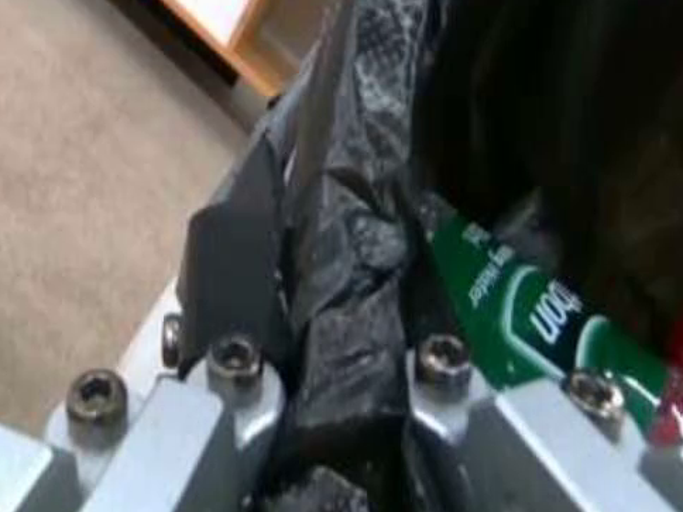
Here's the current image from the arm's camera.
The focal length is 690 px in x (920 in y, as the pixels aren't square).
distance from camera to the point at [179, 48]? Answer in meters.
Its depth is about 1.740 meters.
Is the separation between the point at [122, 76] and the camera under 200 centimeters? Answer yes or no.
yes
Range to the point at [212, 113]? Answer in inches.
It's about 64.1 inches away.
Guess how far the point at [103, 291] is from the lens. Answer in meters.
Maybe 0.967 meters.
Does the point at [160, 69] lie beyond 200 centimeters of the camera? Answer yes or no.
no
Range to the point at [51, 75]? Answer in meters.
About 1.232 meters from the camera.
